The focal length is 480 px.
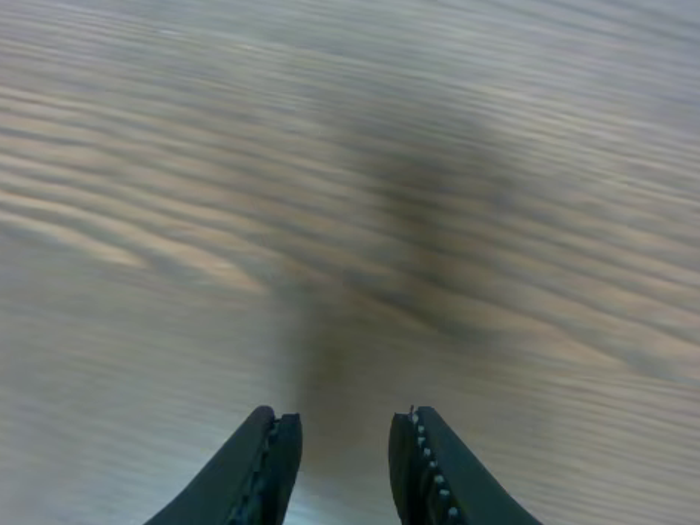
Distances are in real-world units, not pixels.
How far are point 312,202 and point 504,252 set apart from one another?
95 mm

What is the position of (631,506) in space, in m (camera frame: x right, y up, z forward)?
(0.113, -0.099, 0.193)

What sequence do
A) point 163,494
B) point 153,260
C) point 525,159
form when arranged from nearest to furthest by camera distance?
point 163,494
point 153,260
point 525,159

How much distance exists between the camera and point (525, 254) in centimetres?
22.9

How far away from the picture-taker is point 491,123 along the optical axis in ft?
0.833

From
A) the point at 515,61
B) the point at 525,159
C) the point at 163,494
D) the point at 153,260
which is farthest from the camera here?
the point at 515,61

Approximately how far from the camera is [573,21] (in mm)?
279

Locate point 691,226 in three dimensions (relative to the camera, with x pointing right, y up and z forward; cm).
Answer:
(16.8, 1.8, 23.6)

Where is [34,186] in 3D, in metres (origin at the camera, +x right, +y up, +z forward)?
(-0.156, 0.038, 0.236)

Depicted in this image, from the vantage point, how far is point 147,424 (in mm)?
199

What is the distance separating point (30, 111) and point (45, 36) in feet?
0.169

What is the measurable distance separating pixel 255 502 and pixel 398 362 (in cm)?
13.4

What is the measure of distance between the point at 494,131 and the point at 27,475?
0.869 feet

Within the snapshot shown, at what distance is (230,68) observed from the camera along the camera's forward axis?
26.2cm

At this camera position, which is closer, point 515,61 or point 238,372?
point 238,372

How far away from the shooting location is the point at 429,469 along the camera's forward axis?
0.272 ft

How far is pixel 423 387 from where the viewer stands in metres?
0.207

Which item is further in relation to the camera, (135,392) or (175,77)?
(175,77)

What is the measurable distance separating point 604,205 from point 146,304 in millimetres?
225

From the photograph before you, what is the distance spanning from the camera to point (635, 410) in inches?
8.10

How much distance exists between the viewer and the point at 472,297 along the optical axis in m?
0.221
